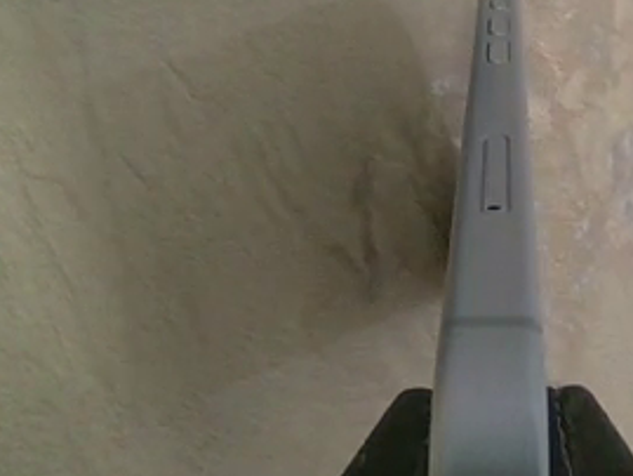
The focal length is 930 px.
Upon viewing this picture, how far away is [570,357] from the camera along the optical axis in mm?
233

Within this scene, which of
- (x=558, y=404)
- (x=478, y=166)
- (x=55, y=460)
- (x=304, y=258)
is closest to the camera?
(x=558, y=404)

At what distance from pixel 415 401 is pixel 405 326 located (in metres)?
0.106

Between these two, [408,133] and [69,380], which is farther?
[408,133]

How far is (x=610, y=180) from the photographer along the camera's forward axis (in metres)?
0.239

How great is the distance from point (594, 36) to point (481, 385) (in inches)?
6.81

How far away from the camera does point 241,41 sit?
0.164 metres

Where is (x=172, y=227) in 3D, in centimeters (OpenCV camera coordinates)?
(-2.3, -0.2, 16.0)

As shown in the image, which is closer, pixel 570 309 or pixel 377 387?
pixel 377 387

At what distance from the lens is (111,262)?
0.154 m

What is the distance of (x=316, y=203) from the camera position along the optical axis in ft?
0.584

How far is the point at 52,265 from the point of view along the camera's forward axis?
148 millimetres

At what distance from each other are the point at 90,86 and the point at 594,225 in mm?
140

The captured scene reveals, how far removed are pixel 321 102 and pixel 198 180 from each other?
0.029 m

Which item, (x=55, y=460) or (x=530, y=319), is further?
(x=55, y=460)

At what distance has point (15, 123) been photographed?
142mm

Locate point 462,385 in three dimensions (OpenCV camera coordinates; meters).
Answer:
(0.013, 0.013, 0.080)

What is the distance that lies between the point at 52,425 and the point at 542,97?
0.426 ft

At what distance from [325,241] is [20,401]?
5.9 centimetres

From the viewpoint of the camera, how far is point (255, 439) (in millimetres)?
174

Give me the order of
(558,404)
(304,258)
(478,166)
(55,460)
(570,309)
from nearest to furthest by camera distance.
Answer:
1. (558,404)
2. (478,166)
3. (55,460)
4. (304,258)
5. (570,309)

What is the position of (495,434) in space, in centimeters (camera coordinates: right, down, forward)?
(1.5, 1.6, 7.6)

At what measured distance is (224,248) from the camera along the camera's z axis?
16.6 centimetres
